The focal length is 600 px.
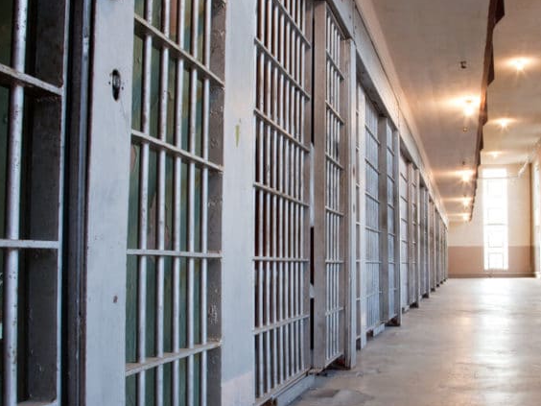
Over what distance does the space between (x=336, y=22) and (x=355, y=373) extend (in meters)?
3.40

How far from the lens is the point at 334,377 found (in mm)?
5436

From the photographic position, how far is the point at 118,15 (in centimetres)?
213

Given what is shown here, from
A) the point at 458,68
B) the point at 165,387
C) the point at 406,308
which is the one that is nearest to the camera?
the point at 165,387

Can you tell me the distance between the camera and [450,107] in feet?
41.4

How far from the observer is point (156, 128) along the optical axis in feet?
10.7

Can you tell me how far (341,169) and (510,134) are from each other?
25.4 m

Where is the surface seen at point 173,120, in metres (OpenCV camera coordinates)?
(-0.47, -0.40, 3.05)

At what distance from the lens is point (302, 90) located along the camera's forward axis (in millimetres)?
5040

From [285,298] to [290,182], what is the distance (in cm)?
89

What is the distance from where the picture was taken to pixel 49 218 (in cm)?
191

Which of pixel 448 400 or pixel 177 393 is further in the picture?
pixel 448 400

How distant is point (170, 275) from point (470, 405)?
238cm

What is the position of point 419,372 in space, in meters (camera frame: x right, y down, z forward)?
(1.40, 1.60, 5.45)

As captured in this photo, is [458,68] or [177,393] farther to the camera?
[458,68]

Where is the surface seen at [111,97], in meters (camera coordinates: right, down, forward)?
(-0.52, -0.35, 2.09)

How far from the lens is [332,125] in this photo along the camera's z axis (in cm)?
583

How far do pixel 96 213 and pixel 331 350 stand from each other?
12.9 ft

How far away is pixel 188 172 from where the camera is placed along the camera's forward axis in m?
2.92

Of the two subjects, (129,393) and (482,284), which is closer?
(129,393)

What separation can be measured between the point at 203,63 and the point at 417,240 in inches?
530

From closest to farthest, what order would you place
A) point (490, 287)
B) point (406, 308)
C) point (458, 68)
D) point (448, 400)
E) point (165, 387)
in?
1. point (165, 387)
2. point (448, 400)
3. point (458, 68)
4. point (406, 308)
5. point (490, 287)

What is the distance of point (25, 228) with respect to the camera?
6.57ft
